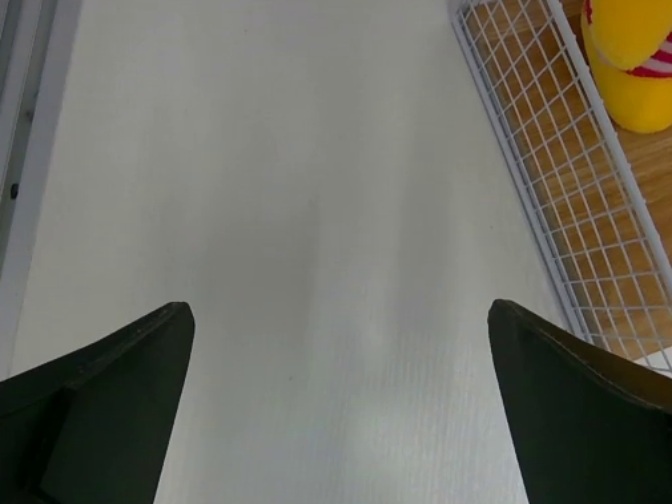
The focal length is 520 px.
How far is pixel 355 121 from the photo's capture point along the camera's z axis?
0.265 m

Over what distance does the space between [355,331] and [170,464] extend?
4.24 inches

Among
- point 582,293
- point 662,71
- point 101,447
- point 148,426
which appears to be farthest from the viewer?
point 582,293

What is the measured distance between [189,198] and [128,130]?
0.157ft

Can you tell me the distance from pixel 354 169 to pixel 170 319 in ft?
0.498

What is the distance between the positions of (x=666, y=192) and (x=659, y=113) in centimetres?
3.9

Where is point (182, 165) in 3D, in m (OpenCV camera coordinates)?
(-0.077, -0.044, 0.261)

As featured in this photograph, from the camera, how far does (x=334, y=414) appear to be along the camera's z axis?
0.249m

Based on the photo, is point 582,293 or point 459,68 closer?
point 582,293

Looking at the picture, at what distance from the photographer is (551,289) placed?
10.16 inches

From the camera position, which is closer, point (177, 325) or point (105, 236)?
point (177, 325)

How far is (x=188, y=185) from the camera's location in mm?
260

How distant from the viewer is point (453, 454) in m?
0.248

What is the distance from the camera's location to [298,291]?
25.5 cm

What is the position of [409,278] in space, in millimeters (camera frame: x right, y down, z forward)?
(36, 13, 257)

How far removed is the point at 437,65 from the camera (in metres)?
0.270

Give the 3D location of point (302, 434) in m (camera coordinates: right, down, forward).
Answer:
(-0.016, 0.087, 0.248)

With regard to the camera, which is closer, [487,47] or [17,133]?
[487,47]

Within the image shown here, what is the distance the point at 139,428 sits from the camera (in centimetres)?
11.2

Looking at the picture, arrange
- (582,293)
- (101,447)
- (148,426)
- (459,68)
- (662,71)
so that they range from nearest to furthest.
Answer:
(101,447), (148,426), (662,71), (582,293), (459,68)

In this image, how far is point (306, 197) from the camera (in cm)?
26.0

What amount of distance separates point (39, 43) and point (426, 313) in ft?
0.838

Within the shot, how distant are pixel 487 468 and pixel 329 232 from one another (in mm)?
137
